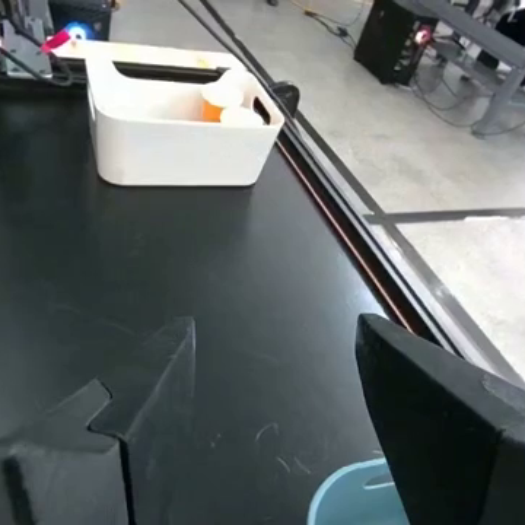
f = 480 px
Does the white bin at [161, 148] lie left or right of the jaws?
Left.

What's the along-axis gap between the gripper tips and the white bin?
37.6 cm.

